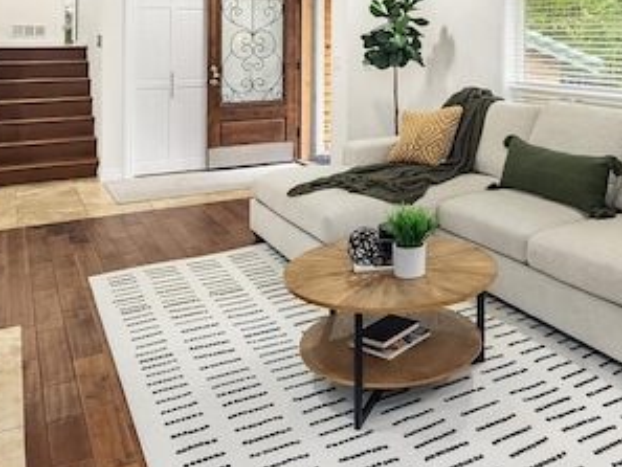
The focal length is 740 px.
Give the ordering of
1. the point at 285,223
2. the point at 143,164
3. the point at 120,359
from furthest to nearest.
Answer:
1. the point at 143,164
2. the point at 285,223
3. the point at 120,359

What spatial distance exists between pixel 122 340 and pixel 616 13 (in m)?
3.50

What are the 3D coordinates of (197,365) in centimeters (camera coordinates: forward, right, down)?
(326, -47, 57)

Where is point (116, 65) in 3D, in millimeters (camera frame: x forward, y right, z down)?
(7942, -1868, -1629)

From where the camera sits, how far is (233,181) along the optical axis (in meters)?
7.65

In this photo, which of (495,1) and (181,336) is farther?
(495,1)

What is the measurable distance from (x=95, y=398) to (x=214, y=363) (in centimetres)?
50

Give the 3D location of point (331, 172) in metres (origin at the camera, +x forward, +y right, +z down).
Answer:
(4.95, 0.15, -0.39)

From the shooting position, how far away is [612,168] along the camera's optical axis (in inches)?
143

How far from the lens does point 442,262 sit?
9.70ft

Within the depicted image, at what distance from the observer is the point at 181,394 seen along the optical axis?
2984 millimetres

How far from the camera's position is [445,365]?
267cm

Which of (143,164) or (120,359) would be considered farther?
(143,164)

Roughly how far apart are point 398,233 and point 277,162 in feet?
19.7

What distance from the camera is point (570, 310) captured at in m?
3.11

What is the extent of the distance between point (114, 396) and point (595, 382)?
75.6 inches

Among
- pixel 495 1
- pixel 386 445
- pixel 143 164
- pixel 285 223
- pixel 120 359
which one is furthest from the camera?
pixel 143 164

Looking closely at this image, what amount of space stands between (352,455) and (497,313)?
1.53 metres

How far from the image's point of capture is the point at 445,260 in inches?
117

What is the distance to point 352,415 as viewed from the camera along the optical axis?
2.68 meters

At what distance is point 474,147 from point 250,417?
9.39ft

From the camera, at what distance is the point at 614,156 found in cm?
377

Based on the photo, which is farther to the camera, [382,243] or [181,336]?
[181,336]
